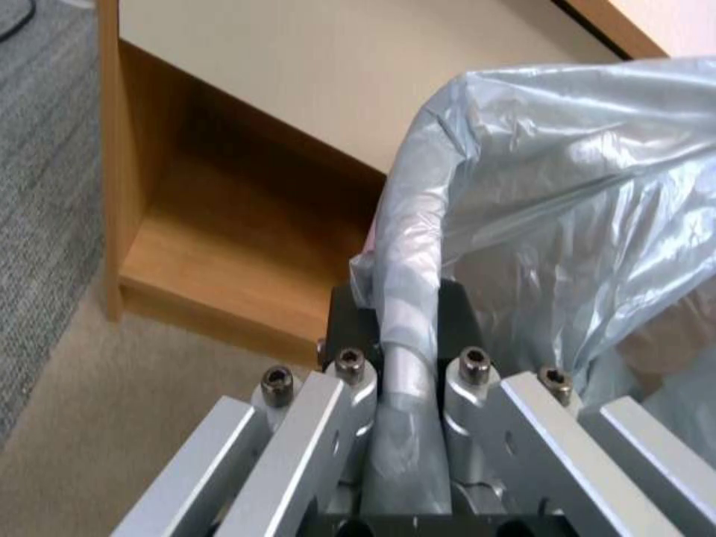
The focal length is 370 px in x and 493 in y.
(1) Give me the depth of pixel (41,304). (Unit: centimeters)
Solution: 40.6 centimeters
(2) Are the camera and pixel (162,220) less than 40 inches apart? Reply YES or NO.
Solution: YES
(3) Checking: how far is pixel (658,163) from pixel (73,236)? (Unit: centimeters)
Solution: 57.4 centimeters
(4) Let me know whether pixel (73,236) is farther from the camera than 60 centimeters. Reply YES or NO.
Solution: NO
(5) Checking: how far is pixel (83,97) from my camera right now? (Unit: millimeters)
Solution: 582 millimeters
